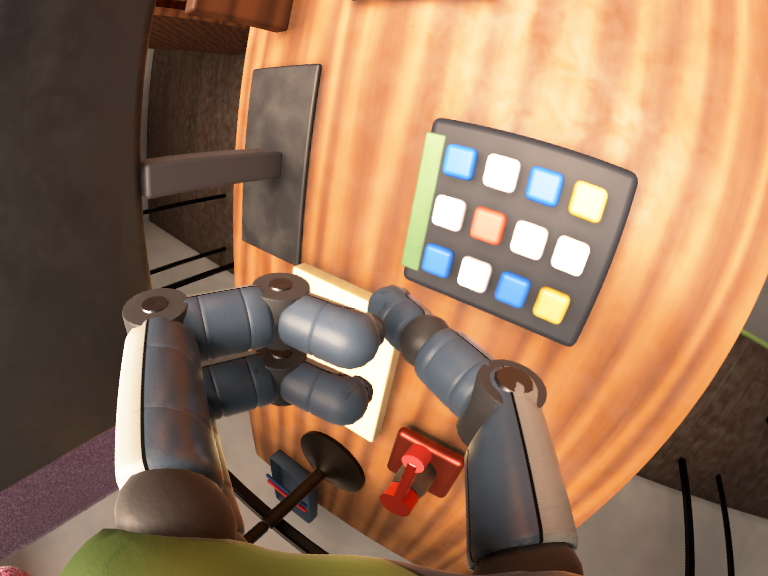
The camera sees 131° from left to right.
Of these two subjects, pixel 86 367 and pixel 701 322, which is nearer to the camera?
pixel 701 322

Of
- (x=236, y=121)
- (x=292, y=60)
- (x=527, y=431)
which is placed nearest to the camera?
(x=527, y=431)

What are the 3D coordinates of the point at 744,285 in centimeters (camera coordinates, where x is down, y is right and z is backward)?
(-0.2, 31.2, -17.0)

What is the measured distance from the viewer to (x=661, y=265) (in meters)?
0.215

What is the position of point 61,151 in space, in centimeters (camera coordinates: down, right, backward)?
(-11.2, -26.4, -16.8)

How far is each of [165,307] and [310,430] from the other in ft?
1.882

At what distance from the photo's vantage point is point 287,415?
0.599 metres

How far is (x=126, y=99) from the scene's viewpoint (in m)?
0.200

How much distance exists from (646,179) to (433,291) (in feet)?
0.764

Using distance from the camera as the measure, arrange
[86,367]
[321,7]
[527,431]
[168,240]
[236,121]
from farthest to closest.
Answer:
1. [168,240]
2. [236,121]
3. [321,7]
4. [86,367]
5. [527,431]

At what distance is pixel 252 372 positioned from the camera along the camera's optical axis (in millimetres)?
89

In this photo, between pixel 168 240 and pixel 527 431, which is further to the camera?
pixel 168 240

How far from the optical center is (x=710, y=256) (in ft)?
0.610

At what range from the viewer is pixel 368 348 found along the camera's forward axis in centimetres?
7.9

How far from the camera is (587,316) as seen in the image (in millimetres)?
247

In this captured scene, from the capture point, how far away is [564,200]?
0.228m

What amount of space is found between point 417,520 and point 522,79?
658mm

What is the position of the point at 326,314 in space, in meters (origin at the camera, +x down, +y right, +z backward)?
(0.006, -0.014, -0.080)

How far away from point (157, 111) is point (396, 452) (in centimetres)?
288.3

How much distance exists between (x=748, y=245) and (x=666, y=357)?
130mm

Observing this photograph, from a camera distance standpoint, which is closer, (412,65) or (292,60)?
(412,65)

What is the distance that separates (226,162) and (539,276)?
330mm

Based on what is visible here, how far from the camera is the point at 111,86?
18.2 cm
